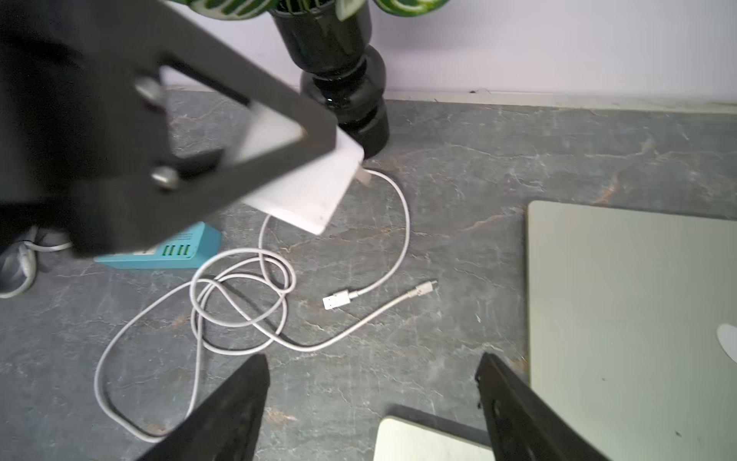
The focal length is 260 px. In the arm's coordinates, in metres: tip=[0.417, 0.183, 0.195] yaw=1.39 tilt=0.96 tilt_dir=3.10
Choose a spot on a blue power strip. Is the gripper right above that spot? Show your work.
Blue power strip: pixel (193, 245)
Spot straight below the gripper: (404, 372)
Gap right in the image ≈ -0.247 m
Gap up in the image ≈ 0.125 m
Image right, in the arm's axes = (cos(yaw), sin(yaw)) = (cos(1.39), sin(1.39)) = (0.180, 0.984)
Image up, in the arm's axes = (-sin(yaw), cos(yaw)) = (-0.984, 0.180)
Move = gap right × image right + gap up × image up = -0.247 × (0.180, 0.984) + 0.125 × (-0.984, 0.180) = (-0.167, -0.221) m
Target = tip + move = (0.417, 0.183) + (-0.167, -0.221) = (0.250, -0.038) m
Length of the move = √((-0.167)² + (-0.221)²) = 0.277 m
Lined up (within 0.02 m)? 0.277 ≥ 0.02, so no
